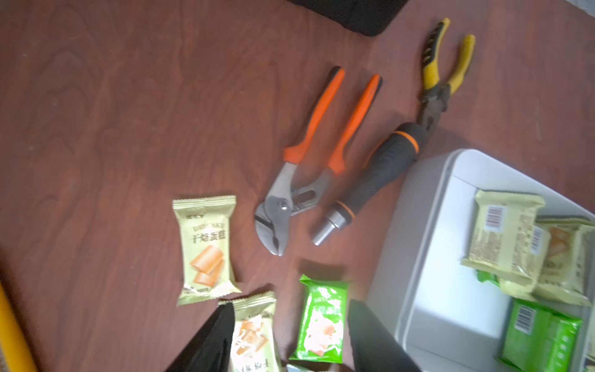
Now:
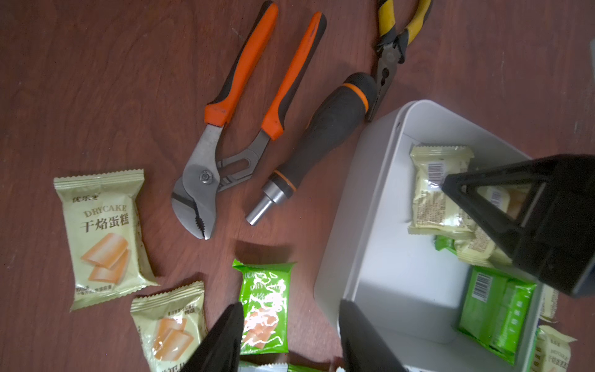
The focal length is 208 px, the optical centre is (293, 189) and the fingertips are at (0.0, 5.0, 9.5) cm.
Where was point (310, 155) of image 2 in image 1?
[370, 190]
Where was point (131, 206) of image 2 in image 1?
[227, 224]
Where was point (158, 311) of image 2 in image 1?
[239, 314]
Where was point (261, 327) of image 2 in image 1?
[321, 337]
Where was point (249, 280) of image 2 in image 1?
[314, 293]
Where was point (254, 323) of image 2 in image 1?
[315, 332]
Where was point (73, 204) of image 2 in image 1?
[187, 221]
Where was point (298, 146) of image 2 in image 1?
[357, 181]
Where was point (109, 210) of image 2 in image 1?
[211, 226]
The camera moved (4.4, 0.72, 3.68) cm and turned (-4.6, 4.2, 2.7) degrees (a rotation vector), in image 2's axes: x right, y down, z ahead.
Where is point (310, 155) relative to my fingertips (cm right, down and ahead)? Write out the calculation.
In image 1: (370, 190)
Lens distortion: small
Corrected for the turn = (370, 190) rotated by (4.6, -4.2, -2.7) degrees = (353, 170)
Parallax in x = 353 - 310 = 43 px
Pixels from centre = 353 - 293 = 60 px
Depth = (focal length * move right - pixels from centre * move ahead) / parallax = (208 * 4.4 - 60 * 3.68) / 43 = (915.2 - 220.8) / 43 = 694.4 / 43 = 16.1 cm
Right of the camera = (x - centre x) * depth / focal length = (310 - 293) * 16.1 / 208 = 1.3 cm
Down from the camera = (y - centre y) * depth / focal length = (155 - 189) * 16.1 / 208 = -2.6 cm
From the fingertips = (right, down, depth) - fingertips = (1.3, -2.6, 16.1) - (0.0, 5.0, 9.5) = (1.3, -7.6, 6.6) cm
Between the fingers? no
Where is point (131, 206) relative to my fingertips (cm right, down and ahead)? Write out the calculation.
In image 1: (227, 224)
Lens distortion: small
Corrected for the turn = (227, 224) rotated by (4.6, -4.2, -2.7) degrees = (212, 211)
Parallax in x = 212 - 131 = 81 px
Pixels from centre = 212 - 293 = -81 px
Depth = (focal length * move right - pixels from centre * move ahead) / parallax = (208 * 4.4 - (-81) * 3.68) / 81 = (915.2 - (-298.08)) / 81 = 1213.28 / 81 = 15.0 cm
Right of the camera = (x - centre x) * depth / focal length = (131 - 293) * 15.0 / 208 = -11.7 cm
Down from the camera = (y - centre y) * depth / focal length = (206 - 189) * 15.0 / 208 = 1.2 cm
From the fingertips = (right, down, depth) - fingertips = (-11.7, 1.2, 15.0) - (0.0, 5.0, 9.5) = (-11.7, -3.8, 5.5) cm
Between the fingers? no
